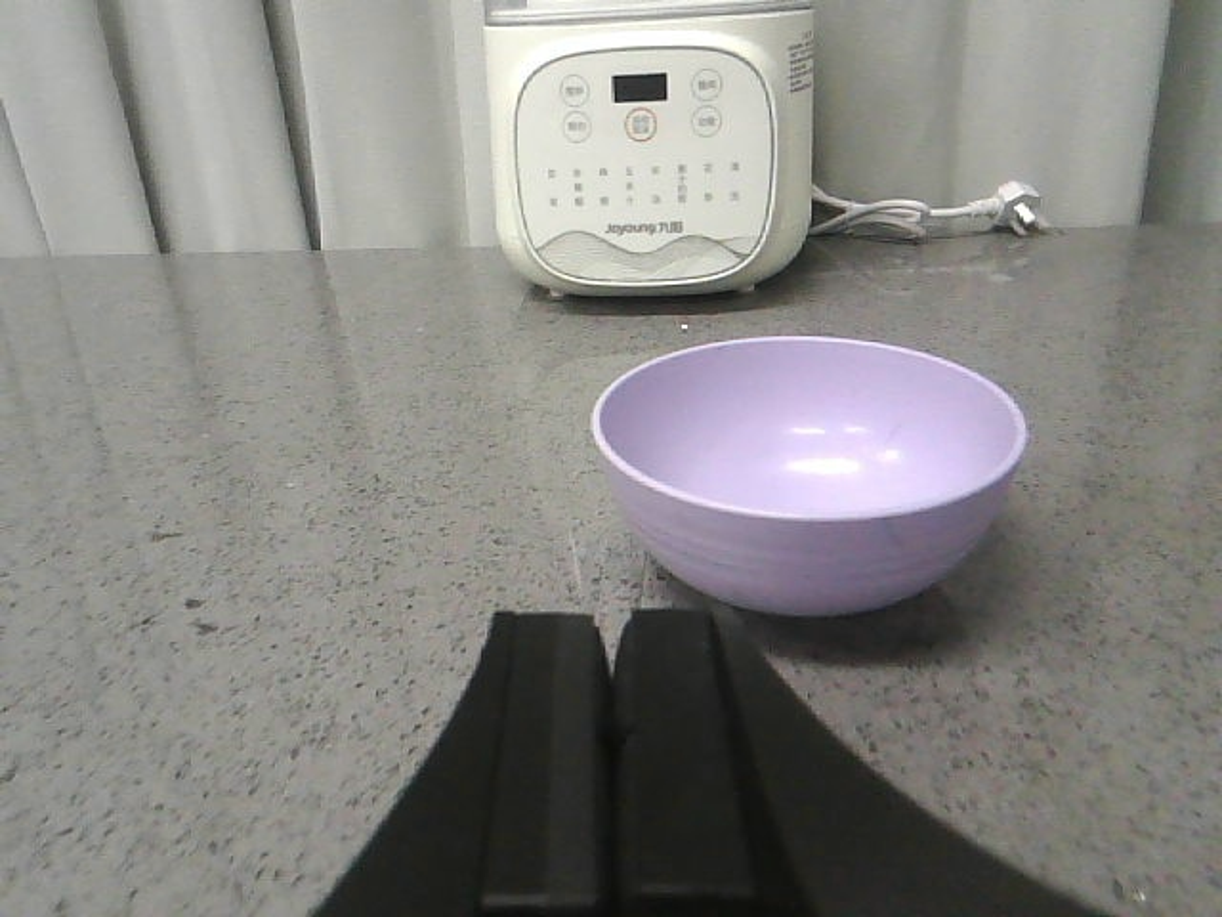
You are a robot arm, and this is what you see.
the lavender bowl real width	11.2 centimetres.
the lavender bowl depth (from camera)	35.1 centimetres.
